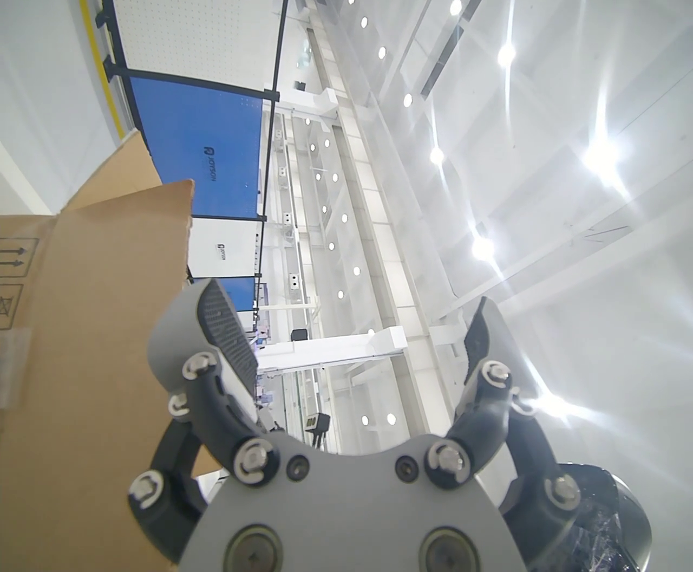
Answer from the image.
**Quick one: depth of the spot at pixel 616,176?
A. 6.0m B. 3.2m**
B

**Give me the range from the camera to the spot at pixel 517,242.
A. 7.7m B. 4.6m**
B

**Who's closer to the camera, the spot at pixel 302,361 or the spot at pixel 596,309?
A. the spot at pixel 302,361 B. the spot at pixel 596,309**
B

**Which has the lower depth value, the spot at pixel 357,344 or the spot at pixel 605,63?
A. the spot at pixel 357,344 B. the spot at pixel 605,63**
B

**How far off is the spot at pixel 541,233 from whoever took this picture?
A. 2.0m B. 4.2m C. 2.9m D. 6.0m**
B

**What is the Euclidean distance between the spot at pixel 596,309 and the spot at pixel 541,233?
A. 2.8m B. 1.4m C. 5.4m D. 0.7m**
B

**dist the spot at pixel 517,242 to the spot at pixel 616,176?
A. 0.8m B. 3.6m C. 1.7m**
C

